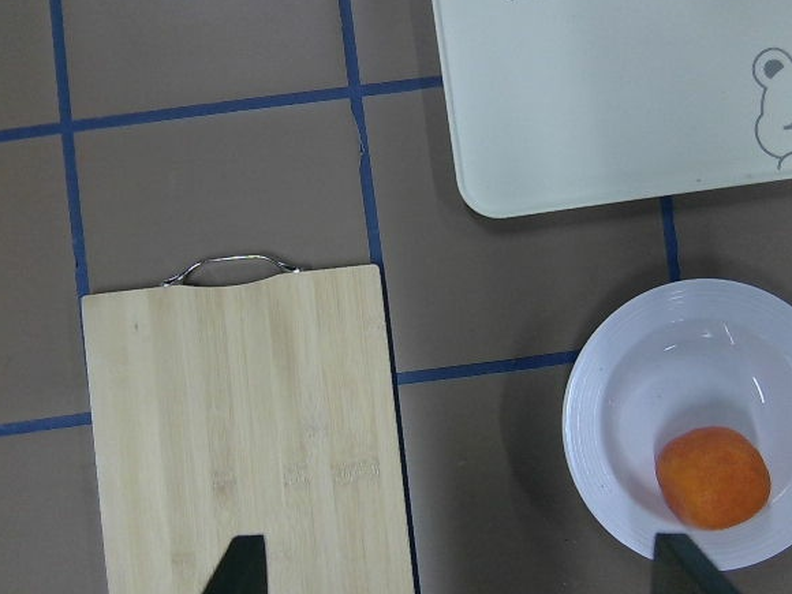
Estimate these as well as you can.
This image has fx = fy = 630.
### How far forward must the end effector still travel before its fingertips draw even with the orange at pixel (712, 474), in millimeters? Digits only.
282

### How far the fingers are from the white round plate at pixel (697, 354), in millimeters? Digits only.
409

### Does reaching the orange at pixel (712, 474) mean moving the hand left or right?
right

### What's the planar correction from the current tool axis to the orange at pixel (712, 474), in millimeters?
right 203, down 82

